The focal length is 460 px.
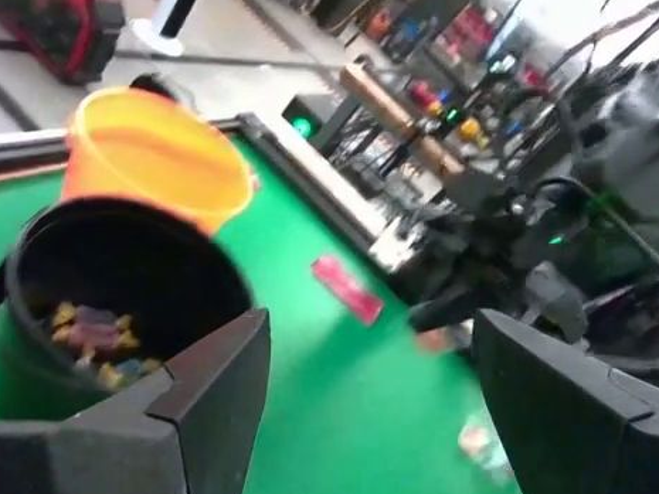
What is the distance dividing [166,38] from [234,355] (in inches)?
127.47

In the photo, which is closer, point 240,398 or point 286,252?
point 240,398

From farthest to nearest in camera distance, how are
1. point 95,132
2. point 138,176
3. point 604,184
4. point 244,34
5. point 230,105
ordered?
point 244,34 → point 230,105 → point 138,176 → point 95,132 → point 604,184

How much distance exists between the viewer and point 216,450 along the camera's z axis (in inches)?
2.77

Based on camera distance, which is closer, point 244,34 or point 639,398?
point 639,398

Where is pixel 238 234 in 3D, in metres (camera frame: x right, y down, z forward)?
(-0.110, -0.015, 0.560)

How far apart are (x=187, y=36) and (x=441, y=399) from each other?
10.487 ft

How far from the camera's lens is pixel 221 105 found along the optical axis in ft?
9.031

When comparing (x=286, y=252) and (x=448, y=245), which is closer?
(x=448, y=245)

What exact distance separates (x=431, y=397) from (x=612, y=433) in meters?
0.556

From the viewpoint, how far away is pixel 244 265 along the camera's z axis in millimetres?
526

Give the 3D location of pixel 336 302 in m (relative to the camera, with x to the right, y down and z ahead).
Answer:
(0.009, 0.071, 0.592)

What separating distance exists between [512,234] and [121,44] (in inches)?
106.92

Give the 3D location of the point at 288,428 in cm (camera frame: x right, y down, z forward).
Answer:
(-3.7, 16.4, 41.2)

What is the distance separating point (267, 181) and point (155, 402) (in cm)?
64.0

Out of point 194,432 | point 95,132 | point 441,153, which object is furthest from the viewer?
point 441,153

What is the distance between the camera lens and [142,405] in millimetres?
62

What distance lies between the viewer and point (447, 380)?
63.0 centimetres

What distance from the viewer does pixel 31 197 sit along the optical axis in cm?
40.6

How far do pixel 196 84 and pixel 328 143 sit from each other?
128.8cm

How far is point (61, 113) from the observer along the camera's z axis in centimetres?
184.8

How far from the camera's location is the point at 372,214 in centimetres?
83.0

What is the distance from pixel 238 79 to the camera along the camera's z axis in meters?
3.167
